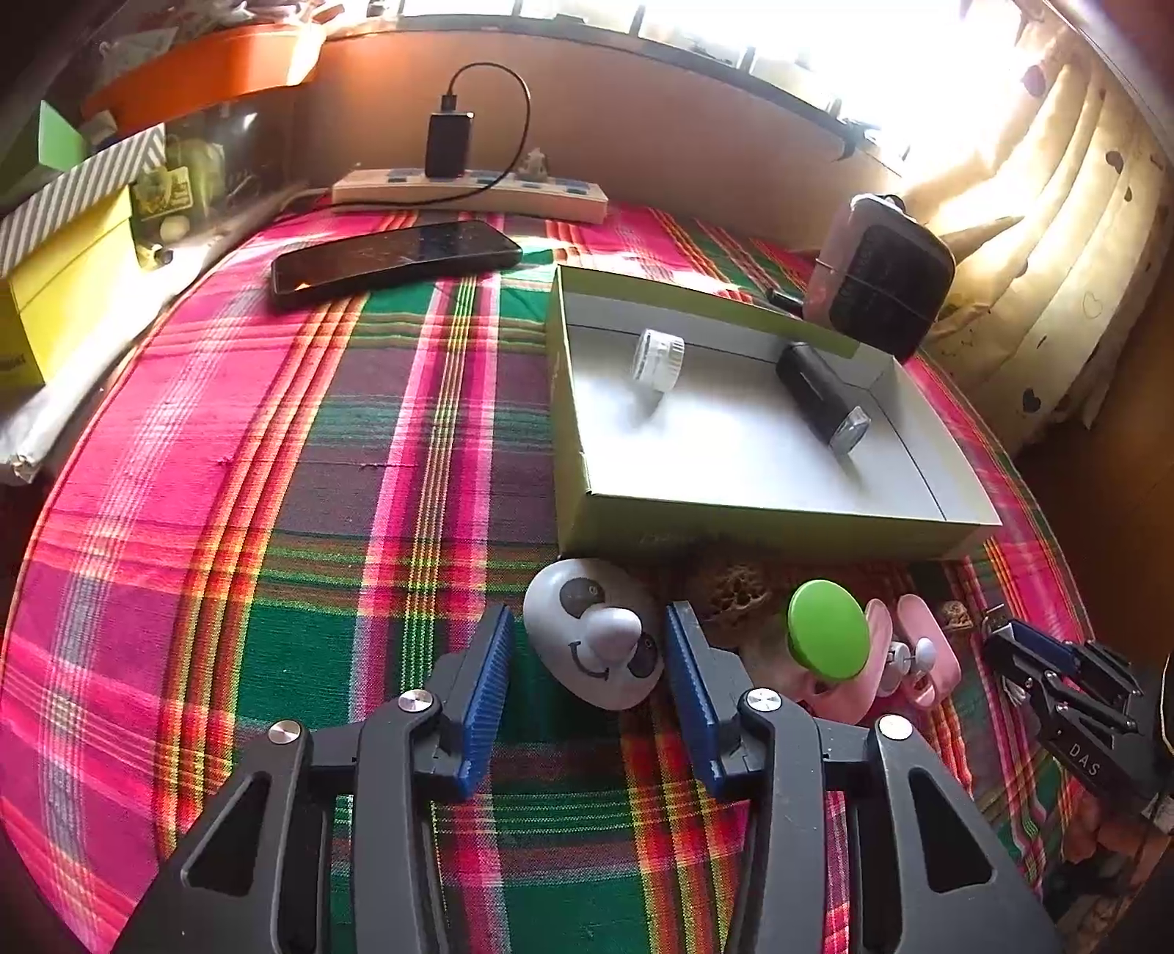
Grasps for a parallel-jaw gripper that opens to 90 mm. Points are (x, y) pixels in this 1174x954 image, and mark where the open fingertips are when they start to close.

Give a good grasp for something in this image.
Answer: [[608, 370], [687, 388]]

